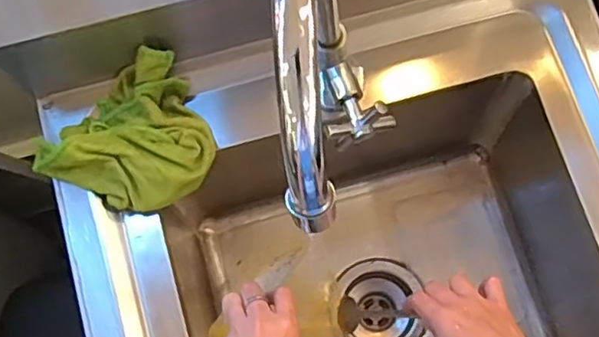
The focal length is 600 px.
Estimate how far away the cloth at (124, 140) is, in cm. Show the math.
Opposite edges: (42, 175), (172, 51)
Physical size: about 15.0 cm
Apparent size = sqrt((172 - 42)^2 + (175 - 51)^2) = 180 px
Depth = focal length * physical size / apparent size = 600 * 15.0 / 180 = 50.0 cm
